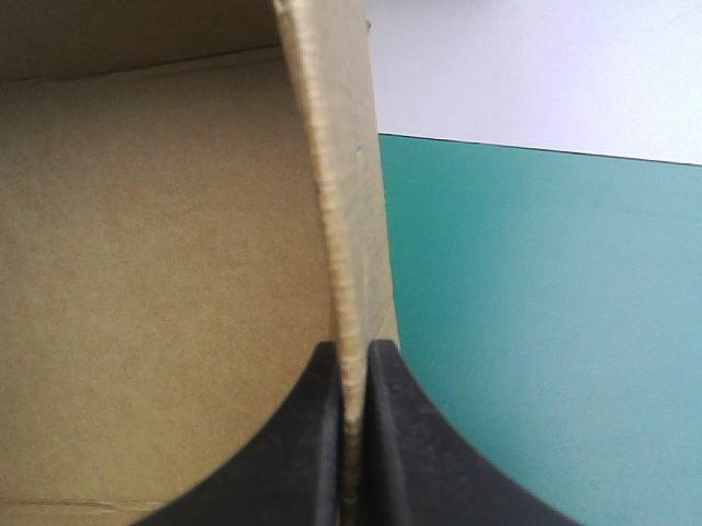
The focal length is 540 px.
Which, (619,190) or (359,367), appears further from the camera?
(619,190)

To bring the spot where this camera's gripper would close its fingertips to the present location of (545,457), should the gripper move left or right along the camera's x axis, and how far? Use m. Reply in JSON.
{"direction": "right", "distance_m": 0.134}

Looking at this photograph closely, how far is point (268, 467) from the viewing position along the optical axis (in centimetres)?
7.2

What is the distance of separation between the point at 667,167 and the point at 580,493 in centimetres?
27.5

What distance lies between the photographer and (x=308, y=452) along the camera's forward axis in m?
0.076

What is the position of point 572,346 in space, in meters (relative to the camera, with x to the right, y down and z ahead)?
(0.167, 0.082, 0.411)

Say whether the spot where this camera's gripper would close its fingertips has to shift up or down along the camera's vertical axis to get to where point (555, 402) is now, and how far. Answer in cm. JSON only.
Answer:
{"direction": "down", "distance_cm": 8.7}

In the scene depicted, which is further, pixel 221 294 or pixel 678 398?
pixel 678 398

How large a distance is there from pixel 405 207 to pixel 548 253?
14.0cm

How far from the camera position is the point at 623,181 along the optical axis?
467 mm

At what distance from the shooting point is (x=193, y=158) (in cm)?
21.9

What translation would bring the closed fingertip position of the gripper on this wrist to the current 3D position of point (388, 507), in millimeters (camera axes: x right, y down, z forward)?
(3, 0, -57)

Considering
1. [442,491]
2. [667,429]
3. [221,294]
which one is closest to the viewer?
[442,491]

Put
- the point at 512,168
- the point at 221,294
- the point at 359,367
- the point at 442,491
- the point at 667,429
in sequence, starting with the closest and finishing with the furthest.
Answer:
the point at 442,491
the point at 359,367
the point at 221,294
the point at 667,429
the point at 512,168

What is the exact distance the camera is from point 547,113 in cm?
52.7

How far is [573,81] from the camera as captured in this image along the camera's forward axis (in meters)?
0.536

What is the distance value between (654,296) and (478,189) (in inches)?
6.74

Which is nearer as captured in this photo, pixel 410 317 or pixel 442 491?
pixel 442 491

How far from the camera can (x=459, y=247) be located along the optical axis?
485mm

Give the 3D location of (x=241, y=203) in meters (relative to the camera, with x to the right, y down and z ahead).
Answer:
(-0.043, -0.014, 0.216)

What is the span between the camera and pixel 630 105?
502 millimetres

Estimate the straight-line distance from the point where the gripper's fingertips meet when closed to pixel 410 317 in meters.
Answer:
0.348

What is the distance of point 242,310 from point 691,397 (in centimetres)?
32.2

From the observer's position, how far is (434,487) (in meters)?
0.068

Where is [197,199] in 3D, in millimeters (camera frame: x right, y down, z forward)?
(-62, -15, 220)

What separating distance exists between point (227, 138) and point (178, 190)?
3.0 cm

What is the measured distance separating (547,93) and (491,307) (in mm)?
234
